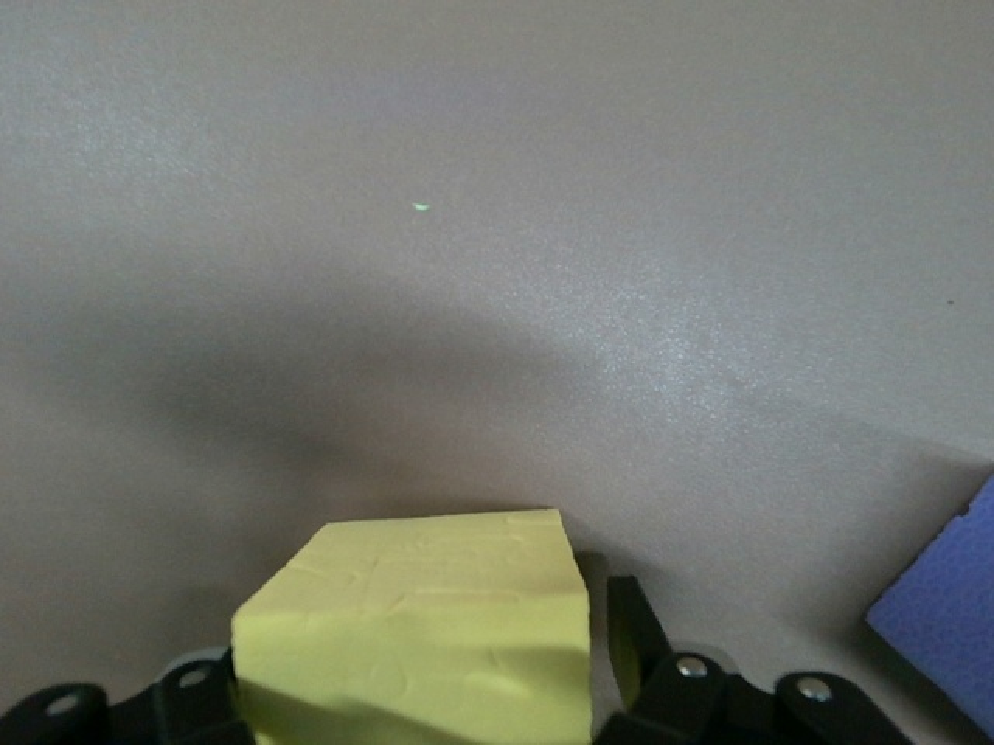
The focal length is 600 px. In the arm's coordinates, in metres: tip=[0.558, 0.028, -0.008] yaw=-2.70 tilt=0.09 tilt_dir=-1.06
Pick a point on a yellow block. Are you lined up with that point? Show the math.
Yellow block: at (420, 637)
Spot straight below the gripper: (460, 593)
Offset right in the image ≈ -0.003 m
Offset up in the image ≈ 0.018 m (measured in the arm's xy plane; from this camera angle, the point appears below the landing spot)
Image right, in the arm's axes = (cos(yaw), sin(yaw)) = (cos(-2.70), sin(-2.70)) = (-0.904, -0.427)
Image up, in the arm's axes = (-sin(yaw), cos(yaw)) = (0.427, -0.904)
Move = offset right × image right + offset up × image up = -0.003 × (-0.904, -0.427) + 0.018 × (0.427, -0.904) = (0.010, -0.015) m
Goal = tip + move = (0.558, 0.028) + (0.010, -0.015) = (0.568, 0.013) m
Distance to move = √(0.010² + (-0.015)²) = 0.018 m
Lined up (within 0.02 m)? 0.018 < 0.02, so yes
